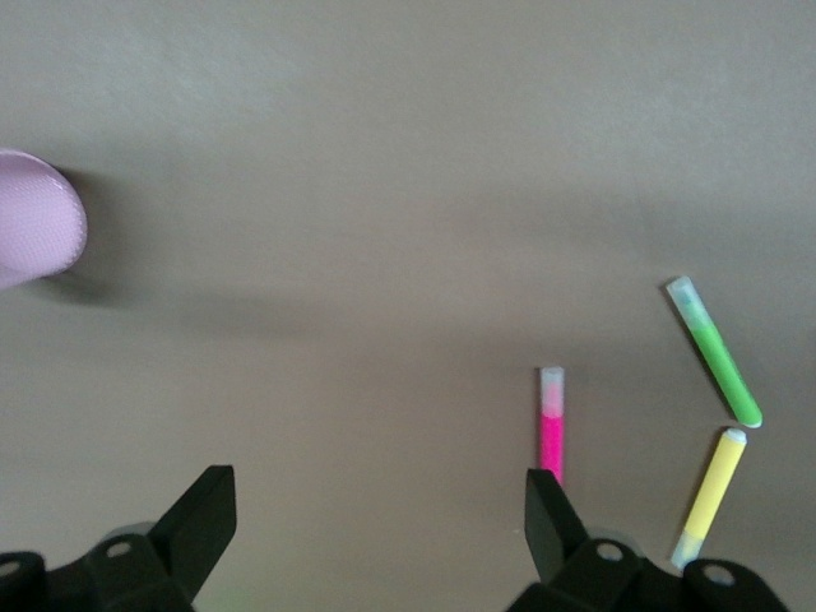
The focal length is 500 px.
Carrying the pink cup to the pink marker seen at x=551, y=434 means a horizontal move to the right in the frame.
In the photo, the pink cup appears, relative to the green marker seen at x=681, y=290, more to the left.
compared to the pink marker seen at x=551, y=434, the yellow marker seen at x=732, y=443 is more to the right in this shot.
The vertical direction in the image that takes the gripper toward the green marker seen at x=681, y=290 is up.
